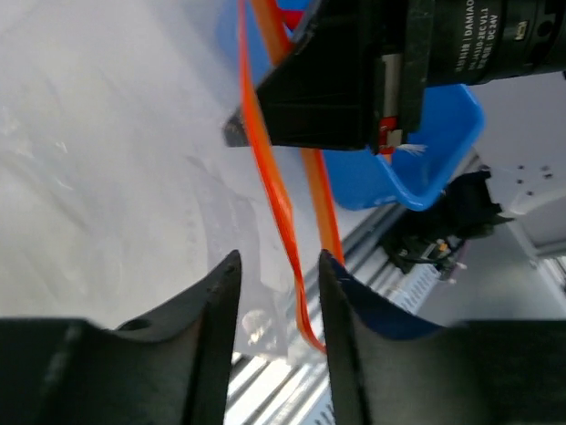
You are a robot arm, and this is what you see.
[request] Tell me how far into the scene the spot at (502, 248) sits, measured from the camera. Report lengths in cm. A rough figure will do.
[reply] About 72 centimeters.
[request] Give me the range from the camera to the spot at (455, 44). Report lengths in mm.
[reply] About 148 millimeters.
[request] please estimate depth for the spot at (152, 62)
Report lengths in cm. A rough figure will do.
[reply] About 44 centimeters.
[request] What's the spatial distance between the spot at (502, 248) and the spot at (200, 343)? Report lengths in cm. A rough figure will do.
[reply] About 80 centimeters.
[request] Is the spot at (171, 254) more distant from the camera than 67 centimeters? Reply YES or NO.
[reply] NO.
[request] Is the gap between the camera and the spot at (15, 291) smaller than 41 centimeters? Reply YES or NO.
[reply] YES.
